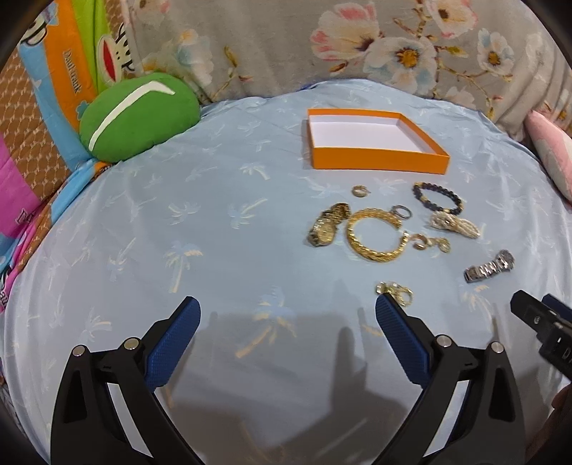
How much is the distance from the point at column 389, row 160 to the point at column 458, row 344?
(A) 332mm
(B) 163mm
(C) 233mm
(C) 233mm

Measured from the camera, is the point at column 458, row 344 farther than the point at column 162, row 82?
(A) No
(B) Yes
(A) No

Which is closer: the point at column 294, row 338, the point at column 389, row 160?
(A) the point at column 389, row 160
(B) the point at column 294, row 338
(B) the point at column 294, row 338

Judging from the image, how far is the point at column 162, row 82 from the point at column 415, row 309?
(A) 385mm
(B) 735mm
(B) 735mm

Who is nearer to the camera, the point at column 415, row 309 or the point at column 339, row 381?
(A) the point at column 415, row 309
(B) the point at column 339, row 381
(B) the point at column 339, row 381

